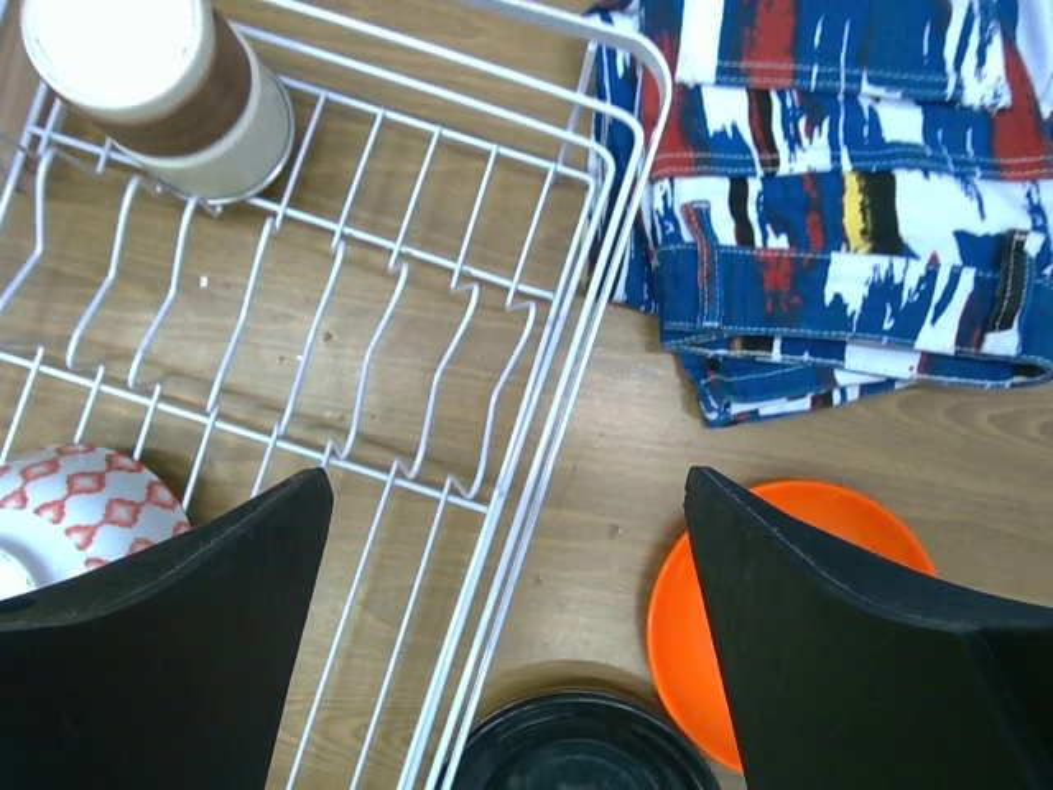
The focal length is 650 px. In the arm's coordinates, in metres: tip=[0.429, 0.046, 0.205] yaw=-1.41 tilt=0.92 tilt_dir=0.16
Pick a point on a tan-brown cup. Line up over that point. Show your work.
Tan-brown cup: at (157, 83)
Where the gripper would land: (516, 458)
Gap right in the picture ≈ -0.122 m
Gap up in the picture ≈ 0.135 m
Picture right, in the arm's axes = (cos(yaw), sin(yaw)) = (cos(-1.41), sin(-1.41)) = (0.160, -0.987)
Picture up, in the arm's axes = (-sin(yaw), cos(yaw)) = (0.987, 0.160)
Move = gap right · picture right + gap up · picture up = -0.122 · (0.160, -0.987) + 0.135 · (0.987, 0.160) = (0.114, 0.142) m
Target = tip + move = (0.429, 0.046) + (0.114, 0.142) = (0.543, 0.188) m
Distance to move = √(0.114² + 0.142²) = 0.182 m
Lined up before the move (within 0.02 m)? 0.182 ≥ 0.02, so no
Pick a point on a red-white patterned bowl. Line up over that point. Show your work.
Red-white patterned bowl: at (66, 511)
Where the gripper would land: (516, 458)
Gap right in the picture ≈ -0.188 m
Gap up in the picture ≈ -0.019 m
Picture right, in the arm's axes = (cos(yaw), sin(yaw)) = (cos(-1.41), sin(-1.41)) = (0.160, -0.987)
Picture up, in the arm's axes = (-sin(yaw), cos(yaw)) = (0.987, 0.160)
Move = gap right · picture right + gap up · picture up = -0.188 · (0.160, -0.987) + (-0.019) · (0.987, 0.160) = (-0.049, 0.183) m
Target = tip + move = (0.429, 0.046) + (-0.049, 0.183) = (0.380, 0.229) m
Distance to move = √((-0.049)² + 0.183²) = 0.189 m
Lined up before the move (within 0.02 m)? 0.189 ≥ 0.02, so no
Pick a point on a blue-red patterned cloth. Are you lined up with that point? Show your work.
Blue-red patterned cloth: at (839, 181)
Where the gripper would land: (516, 458)
Gap right in the picture ≈ 0.152 m
Gap up in the picture ≈ 0.126 m
Picture right, in the arm's axes = (cos(yaw), sin(yaw)) = (cos(-1.41), sin(-1.41)) = (0.160, -0.987)
Picture up, in the arm's axes = (-sin(yaw), cos(yaw)) = (0.987, 0.160)
Move = gap right · picture right + gap up · picture up = 0.152 · (0.160, -0.987) + 0.126 · (0.987, 0.160) = (0.149, -0.130) m
Target = tip + move = (0.429, 0.046) + (0.149, -0.130) = (0.578, -0.084) m
Distance to move = √(0.149² + (-0.130)²) = 0.198 m
Lined up (within 0.02 m)? 0.198 ≥ 0.02, so no
